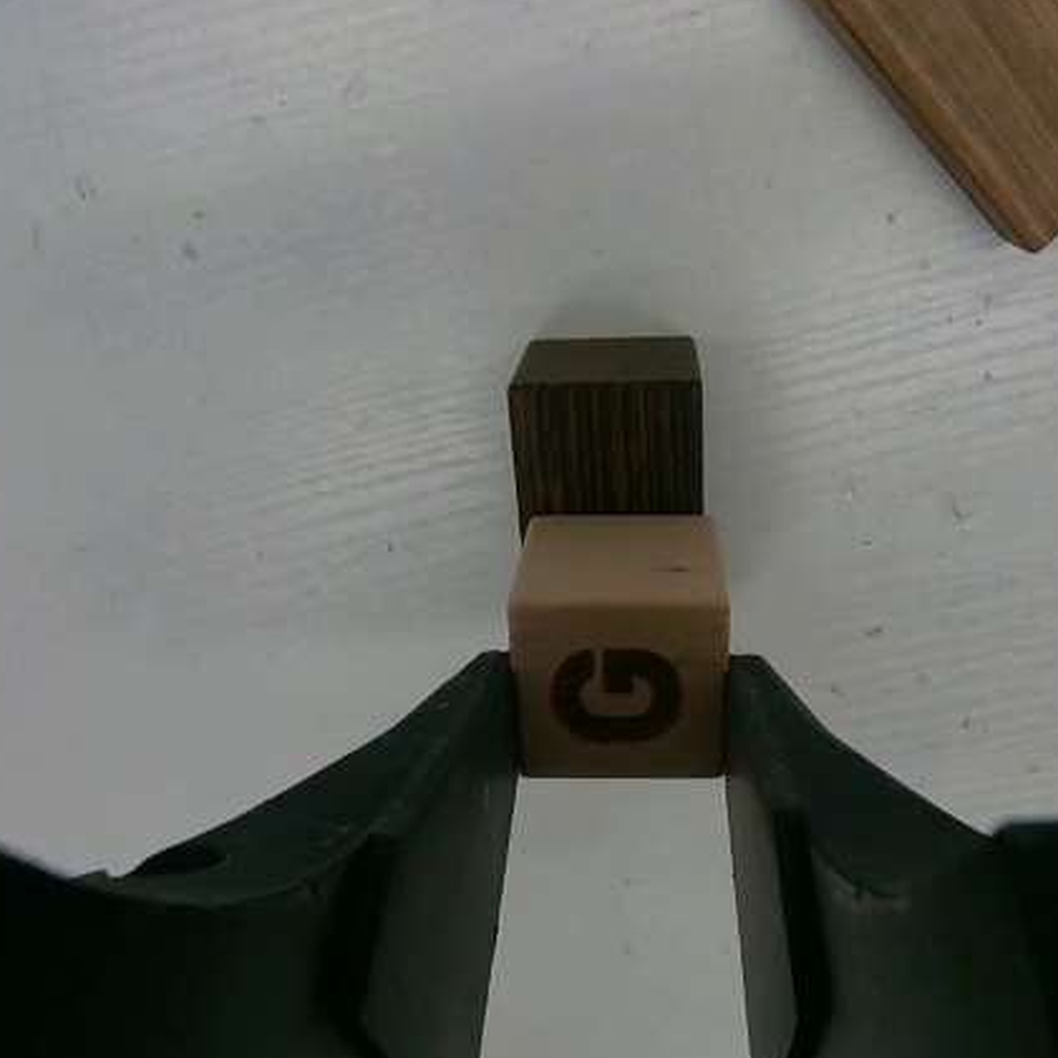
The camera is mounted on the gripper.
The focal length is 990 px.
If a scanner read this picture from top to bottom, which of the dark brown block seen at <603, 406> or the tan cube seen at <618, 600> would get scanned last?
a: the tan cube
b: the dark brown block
a
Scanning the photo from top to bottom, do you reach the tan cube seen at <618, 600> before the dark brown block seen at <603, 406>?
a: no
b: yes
a
